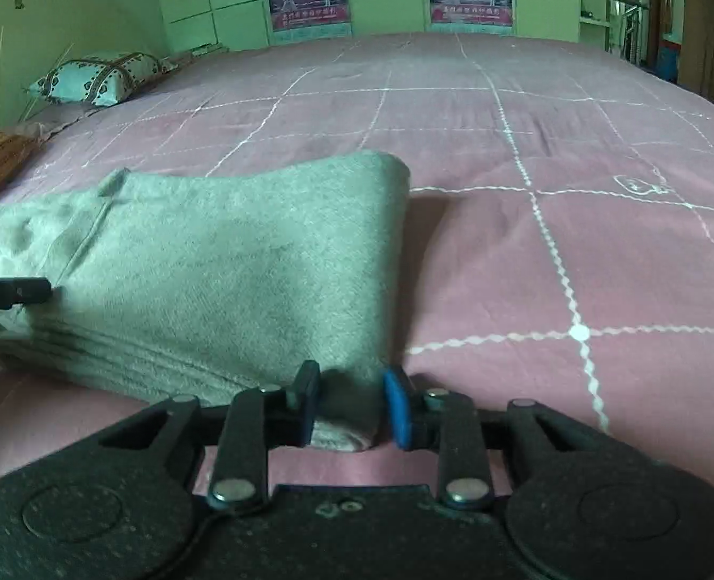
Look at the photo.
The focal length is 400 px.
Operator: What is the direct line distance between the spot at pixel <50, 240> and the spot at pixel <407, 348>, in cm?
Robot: about 33.9 cm
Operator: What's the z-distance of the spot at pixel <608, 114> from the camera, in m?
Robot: about 0.418 m
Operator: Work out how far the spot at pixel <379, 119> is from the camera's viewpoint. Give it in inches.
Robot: about 16.7 in
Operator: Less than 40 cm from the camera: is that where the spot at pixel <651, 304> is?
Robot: yes
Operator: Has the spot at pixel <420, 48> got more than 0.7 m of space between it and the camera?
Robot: yes
